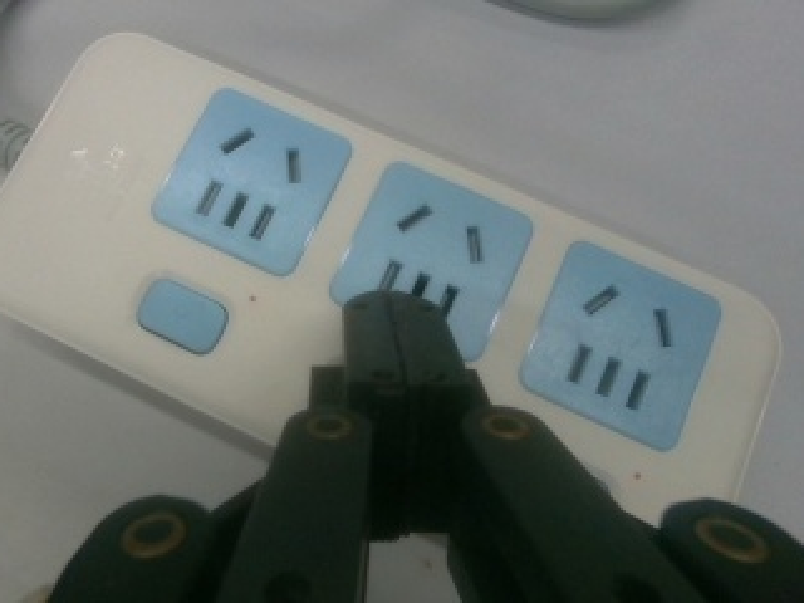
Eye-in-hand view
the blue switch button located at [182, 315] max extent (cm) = 1.7
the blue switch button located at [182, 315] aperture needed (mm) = 11
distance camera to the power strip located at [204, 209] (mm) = 115
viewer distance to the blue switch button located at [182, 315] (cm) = 11.1
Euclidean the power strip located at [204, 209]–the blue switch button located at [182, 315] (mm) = 23
